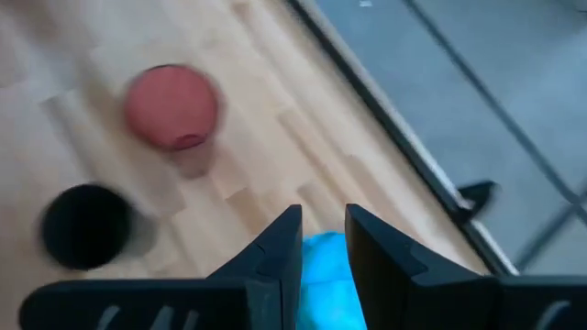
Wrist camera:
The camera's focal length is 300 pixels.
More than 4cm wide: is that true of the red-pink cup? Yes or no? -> yes
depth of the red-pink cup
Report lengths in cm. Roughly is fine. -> 30
